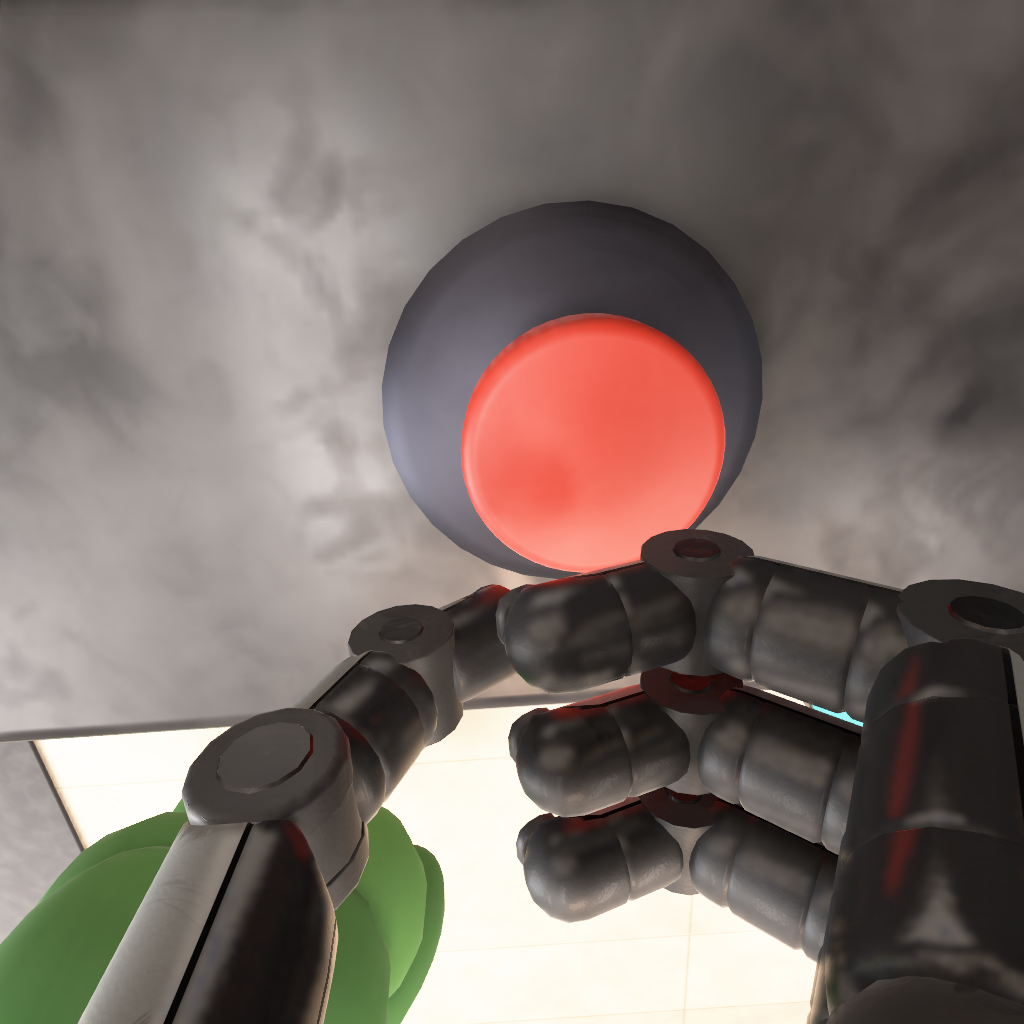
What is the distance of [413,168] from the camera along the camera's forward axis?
17.6 cm

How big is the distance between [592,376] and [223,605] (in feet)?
0.543

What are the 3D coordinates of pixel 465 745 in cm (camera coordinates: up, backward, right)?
(-50.8, -135.2, -10.1)

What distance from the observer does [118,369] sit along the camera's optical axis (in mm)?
196

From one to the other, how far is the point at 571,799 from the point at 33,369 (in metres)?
0.210

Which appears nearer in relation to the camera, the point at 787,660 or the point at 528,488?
the point at 787,660

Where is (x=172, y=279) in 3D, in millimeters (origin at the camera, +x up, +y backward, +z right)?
(70, -186, -102)

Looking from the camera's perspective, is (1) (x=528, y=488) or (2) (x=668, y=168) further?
(2) (x=668, y=168)

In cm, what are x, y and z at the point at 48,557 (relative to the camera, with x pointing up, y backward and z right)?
(-1.6, -22.0, -16.4)

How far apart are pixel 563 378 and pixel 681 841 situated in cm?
9.6

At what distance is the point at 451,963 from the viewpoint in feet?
5.371

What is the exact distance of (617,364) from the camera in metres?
0.143

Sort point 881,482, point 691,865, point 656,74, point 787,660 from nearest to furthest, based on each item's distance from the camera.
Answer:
point 787,660, point 691,865, point 656,74, point 881,482

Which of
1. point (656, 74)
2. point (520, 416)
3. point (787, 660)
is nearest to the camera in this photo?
point (787, 660)

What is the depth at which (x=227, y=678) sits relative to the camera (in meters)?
0.242

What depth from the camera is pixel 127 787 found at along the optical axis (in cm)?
137.6

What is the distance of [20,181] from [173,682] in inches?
6.83

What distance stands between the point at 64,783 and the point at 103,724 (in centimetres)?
147.8

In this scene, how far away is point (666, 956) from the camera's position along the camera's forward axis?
1.647m

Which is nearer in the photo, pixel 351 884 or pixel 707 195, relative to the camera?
pixel 351 884

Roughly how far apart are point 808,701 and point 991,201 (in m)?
0.186

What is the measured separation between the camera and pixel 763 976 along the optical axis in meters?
1.689

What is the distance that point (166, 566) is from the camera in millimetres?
223
